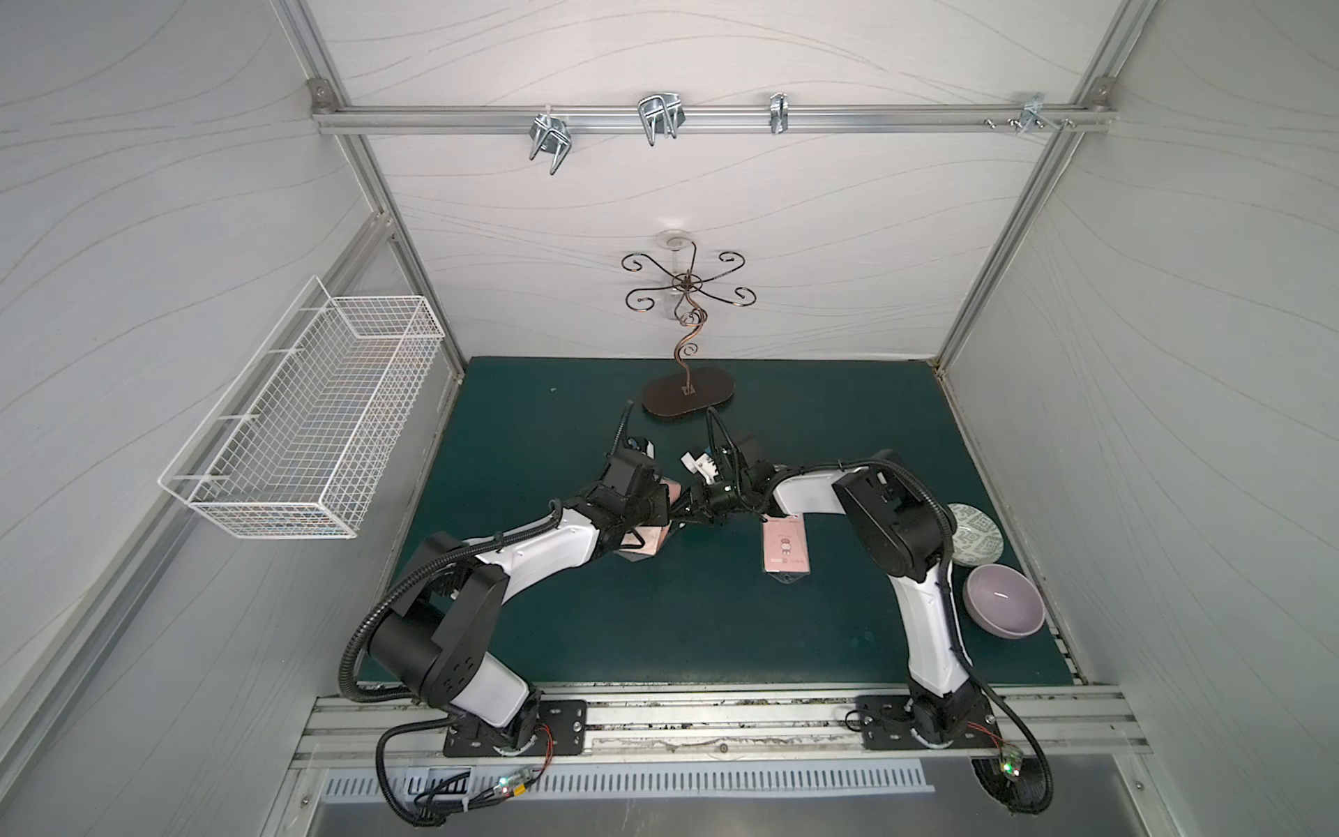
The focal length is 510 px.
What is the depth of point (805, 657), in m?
0.822
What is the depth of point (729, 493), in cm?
88.5
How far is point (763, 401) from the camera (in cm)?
117.7
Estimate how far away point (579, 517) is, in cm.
64.4
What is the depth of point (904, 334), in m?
1.226
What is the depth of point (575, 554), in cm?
61.6
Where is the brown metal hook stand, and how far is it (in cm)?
(681, 395), 115.9 cm
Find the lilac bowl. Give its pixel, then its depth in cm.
(991, 597), 85.7 cm
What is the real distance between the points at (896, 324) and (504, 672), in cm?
104.6
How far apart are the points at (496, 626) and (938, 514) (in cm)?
44.9
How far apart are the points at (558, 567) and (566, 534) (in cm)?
3.8
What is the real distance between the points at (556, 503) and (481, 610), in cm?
19.9
